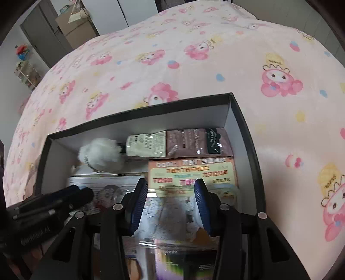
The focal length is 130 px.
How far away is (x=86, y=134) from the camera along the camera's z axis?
16.2 cm

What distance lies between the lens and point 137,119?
0.478ft

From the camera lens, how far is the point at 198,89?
0.22 meters

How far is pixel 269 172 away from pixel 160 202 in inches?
5.62

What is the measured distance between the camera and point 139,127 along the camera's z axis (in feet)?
0.52

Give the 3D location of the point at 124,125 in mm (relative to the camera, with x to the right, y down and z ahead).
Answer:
(-55, -27, 151)

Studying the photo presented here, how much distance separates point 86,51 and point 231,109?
833 millimetres

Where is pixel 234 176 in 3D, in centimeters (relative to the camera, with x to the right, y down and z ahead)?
(7.4, 3.4, 13.9)

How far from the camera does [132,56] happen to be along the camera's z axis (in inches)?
13.20

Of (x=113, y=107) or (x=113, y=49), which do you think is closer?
(x=113, y=107)

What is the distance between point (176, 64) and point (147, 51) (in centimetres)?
16.0

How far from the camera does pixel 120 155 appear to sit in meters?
0.16

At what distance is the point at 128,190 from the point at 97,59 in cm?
47.2

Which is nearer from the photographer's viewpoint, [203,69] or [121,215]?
[121,215]

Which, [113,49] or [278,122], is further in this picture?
[113,49]

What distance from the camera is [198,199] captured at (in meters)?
0.10

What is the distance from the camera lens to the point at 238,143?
4.82 inches
